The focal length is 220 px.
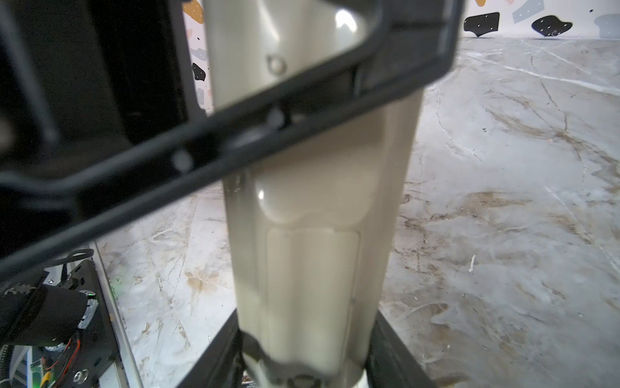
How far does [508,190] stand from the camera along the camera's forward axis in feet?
0.797

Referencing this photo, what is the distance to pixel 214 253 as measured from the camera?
12.34 inches

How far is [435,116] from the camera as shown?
33.2cm

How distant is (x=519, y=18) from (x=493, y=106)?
0.725 feet

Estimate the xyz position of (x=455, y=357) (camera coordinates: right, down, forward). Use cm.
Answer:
(12.6, 13.0, 18.3)

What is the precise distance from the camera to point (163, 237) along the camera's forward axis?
36.2 centimetres

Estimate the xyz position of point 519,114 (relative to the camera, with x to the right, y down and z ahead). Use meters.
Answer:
(0.287, -0.096, 0.291)

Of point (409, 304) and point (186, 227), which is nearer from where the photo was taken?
point (409, 304)

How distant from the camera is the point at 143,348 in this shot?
0.267 m

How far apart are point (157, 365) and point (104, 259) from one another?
23.0 cm

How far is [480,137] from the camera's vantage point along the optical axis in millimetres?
289

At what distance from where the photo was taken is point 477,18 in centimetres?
42.2

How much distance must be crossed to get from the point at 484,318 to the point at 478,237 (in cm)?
7.3

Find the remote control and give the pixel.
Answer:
[312, 268]

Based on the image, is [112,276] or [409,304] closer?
[409,304]

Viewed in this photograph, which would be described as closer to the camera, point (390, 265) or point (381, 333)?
point (381, 333)

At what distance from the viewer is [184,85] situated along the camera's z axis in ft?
0.214

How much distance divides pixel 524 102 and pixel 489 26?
22.4cm
